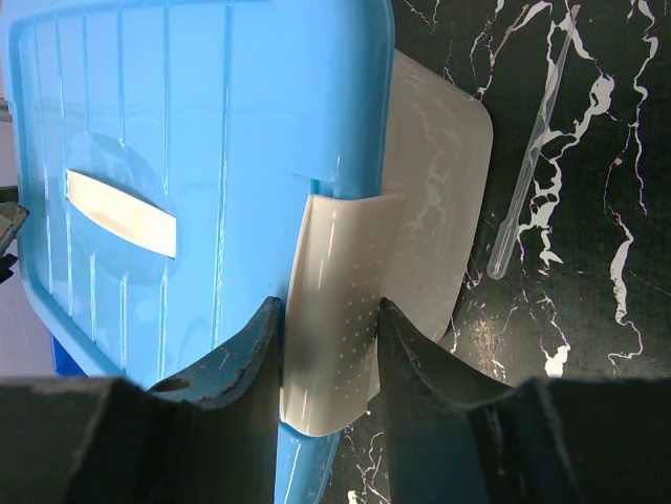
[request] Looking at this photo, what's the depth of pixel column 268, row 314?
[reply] 0.123 m.
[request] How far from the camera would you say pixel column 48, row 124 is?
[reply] 0.272 m.
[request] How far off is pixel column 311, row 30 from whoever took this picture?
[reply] 0.111 m.
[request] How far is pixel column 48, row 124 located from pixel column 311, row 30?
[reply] 0.248 m.
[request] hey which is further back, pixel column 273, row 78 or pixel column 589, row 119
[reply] Pixel column 589, row 119.
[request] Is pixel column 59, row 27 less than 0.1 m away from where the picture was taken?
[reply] No.
